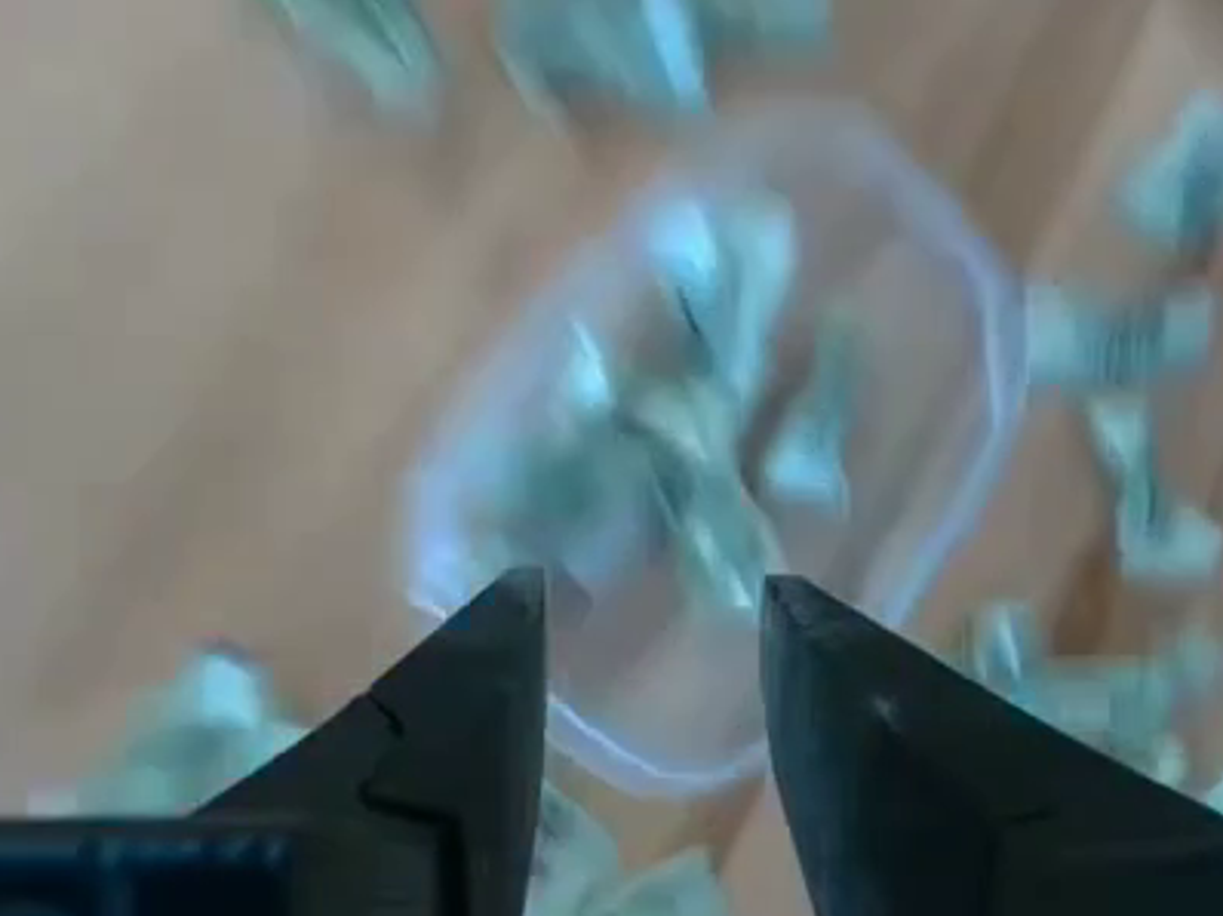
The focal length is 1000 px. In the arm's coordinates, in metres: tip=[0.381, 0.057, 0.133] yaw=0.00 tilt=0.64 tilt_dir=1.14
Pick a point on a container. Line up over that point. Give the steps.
Container: at (652, 665)
Going straight down, the gripper lands at: (458, 657)
Gap right in the image: about 0.048 m
Gap up in the image: about -0.002 m
Image right, in the arm's axes = (cos(yaw), sin(yaw)) = (cos(0.00), sin(0.00)) = (1.000, 0.000)
Image up, in the arm's axes = (-sin(yaw), cos(yaw)) = (0.000, 1.000)
Move = gap right * image right + gap up * image up = 0.048 * (1.000, 0.000) + (-0.002) * (0.000, 1.000) = (0.048, -0.002) m
New position = tip + move = (0.381, 0.057) + (0.048, -0.002) = (0.429, 0.055) m
Length of the move = sqrt(0.048^2 + (-0.002)^2) = 0.048 m
Lined up before the move (within 0.02 m)? 0.048 >= 0.02, so no
